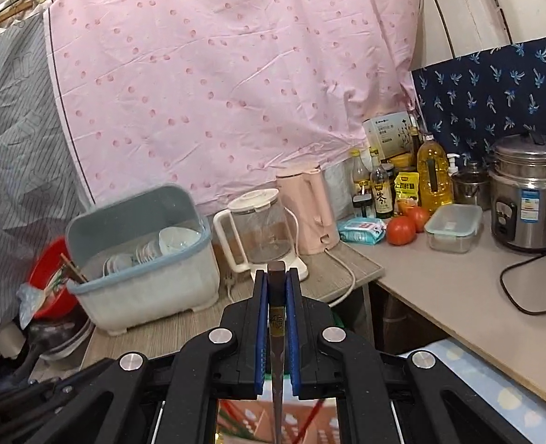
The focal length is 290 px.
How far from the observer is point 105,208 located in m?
0.68

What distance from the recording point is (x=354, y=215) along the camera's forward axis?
3.360ft

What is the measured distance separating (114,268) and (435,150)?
0.99 metres

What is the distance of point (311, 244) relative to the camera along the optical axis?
82.7cm

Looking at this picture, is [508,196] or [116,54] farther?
[116,54]

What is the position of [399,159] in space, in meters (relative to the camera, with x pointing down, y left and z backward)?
(-0.237, -0.488, -1.026)

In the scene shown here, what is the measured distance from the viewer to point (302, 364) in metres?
0.07

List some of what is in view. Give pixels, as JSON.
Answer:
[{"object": "dark brown chopstick", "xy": [277, 361]}]

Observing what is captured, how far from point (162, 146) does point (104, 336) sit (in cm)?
58.5

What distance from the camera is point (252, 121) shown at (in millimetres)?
875

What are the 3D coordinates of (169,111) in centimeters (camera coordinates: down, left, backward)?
(-33.0, 31.4, -78.7)

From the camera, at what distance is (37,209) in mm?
737

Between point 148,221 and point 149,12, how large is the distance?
66.3 cm

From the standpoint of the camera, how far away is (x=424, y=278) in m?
0.61

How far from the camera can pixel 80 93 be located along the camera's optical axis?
0.68 meters

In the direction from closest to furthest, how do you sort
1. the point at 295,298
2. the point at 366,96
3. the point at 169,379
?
1. the point at 169,379
2. the point at 295,298
3. the point at 366,96

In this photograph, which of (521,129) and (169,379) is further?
(521,129)

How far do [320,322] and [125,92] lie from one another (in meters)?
0.89
